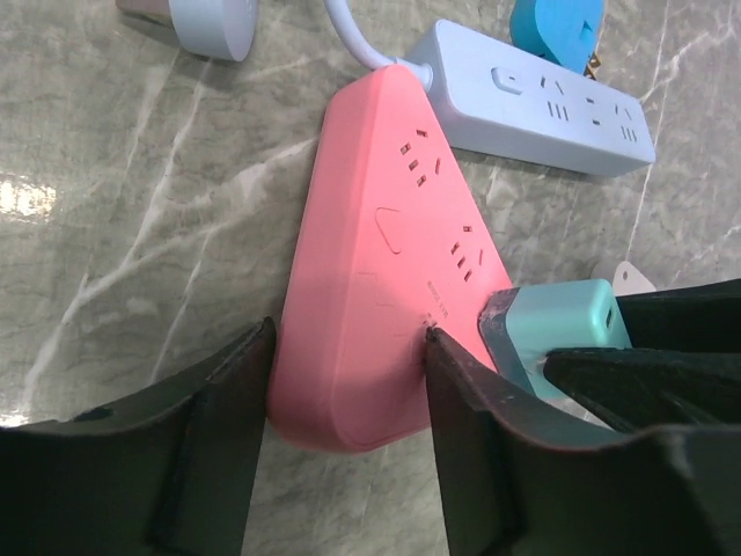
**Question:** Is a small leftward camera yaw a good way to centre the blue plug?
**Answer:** no

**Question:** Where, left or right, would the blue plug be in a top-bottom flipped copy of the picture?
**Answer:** right

